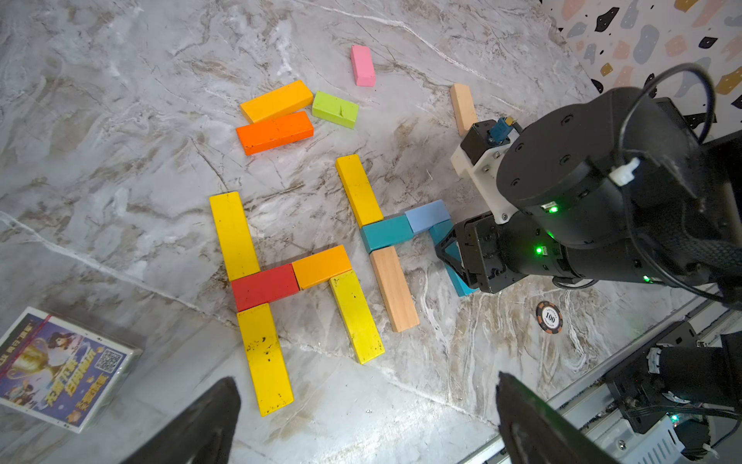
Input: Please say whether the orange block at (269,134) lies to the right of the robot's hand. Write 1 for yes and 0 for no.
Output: 0
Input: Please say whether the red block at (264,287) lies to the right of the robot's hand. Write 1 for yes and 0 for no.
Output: 0
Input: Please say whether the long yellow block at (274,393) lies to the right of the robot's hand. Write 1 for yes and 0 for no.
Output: 0
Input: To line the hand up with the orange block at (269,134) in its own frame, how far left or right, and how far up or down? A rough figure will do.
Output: left by 12 centimeters and up by 5 centimeters
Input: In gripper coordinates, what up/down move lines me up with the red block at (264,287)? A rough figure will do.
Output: down by 7 centimeters
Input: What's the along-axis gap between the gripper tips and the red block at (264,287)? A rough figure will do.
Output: 15 centimeters
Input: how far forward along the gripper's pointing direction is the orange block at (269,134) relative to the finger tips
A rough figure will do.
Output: 28 centimeters
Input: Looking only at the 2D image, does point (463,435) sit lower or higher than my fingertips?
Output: lower
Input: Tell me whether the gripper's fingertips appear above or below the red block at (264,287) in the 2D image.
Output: below
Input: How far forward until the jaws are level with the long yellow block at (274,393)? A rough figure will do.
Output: 9 centimeters
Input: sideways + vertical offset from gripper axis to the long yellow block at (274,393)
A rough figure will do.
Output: left by 8 centimeters and down by 13 centimeters
